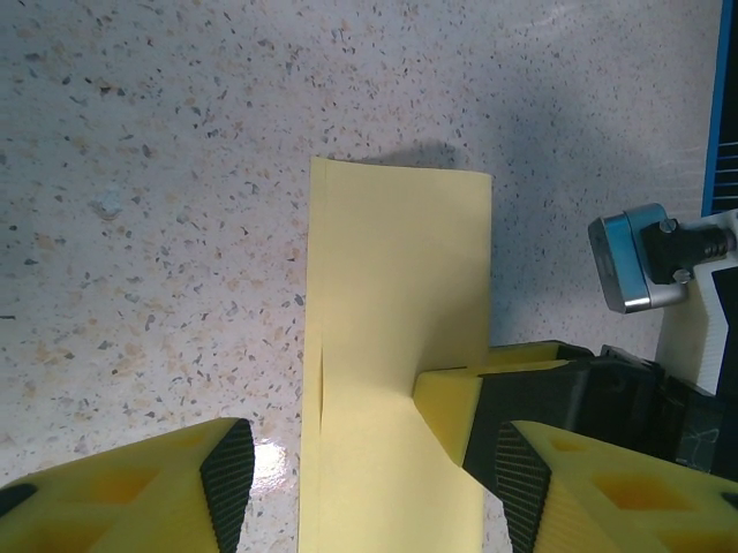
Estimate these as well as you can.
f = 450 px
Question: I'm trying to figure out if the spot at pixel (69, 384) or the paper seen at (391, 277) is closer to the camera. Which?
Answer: The spot at pixel (69, 384)

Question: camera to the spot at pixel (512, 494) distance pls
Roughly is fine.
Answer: 0.09 m

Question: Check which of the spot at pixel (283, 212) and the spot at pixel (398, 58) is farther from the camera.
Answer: The spot at pixel (398, 58)

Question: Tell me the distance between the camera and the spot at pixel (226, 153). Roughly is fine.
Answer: 0.15 m

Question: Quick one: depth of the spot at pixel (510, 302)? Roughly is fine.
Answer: 0.27 m

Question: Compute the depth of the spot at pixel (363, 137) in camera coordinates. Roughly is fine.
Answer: 0.19 m

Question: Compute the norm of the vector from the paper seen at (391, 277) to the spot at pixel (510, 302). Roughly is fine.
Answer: 0.11 m

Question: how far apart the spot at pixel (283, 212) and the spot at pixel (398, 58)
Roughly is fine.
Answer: 0.09 m

